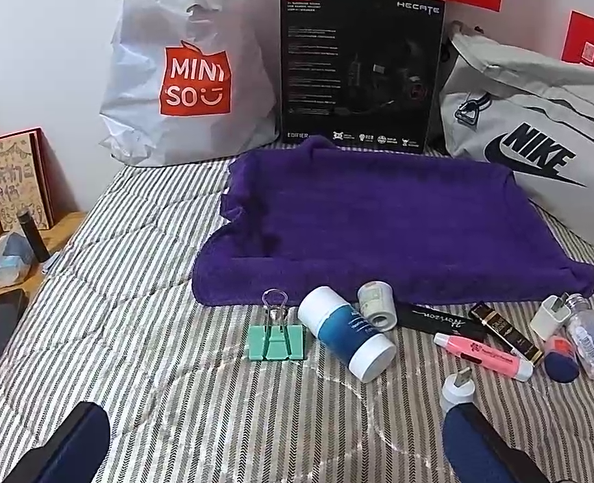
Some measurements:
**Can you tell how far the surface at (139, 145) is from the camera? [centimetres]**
Roughly 49.9 centimeters.

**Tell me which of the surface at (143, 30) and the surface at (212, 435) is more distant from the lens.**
The surface at (143, 30).

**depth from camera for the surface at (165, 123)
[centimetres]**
Roughly 46.7 centimeters.

